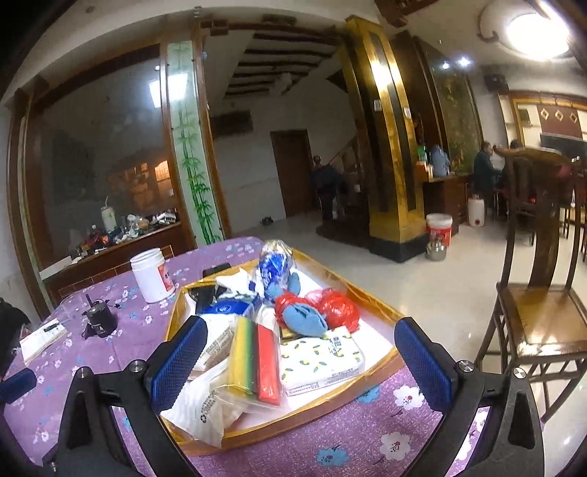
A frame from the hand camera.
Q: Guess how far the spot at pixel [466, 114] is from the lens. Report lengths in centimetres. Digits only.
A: 249.3
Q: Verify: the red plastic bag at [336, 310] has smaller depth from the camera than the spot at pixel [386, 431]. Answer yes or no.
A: No
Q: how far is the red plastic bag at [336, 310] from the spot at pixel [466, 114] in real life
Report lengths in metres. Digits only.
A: 4.356
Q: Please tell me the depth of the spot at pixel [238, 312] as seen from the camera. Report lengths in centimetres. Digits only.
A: 23.4
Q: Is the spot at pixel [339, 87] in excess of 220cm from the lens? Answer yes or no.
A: Yes
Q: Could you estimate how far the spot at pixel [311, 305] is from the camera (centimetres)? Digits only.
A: 23.5
